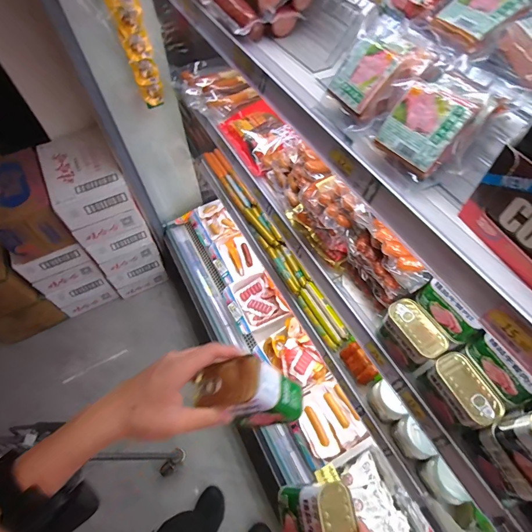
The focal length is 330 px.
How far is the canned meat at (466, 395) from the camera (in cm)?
51.3
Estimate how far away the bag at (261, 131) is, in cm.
87.9
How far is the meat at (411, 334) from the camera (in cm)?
55.5
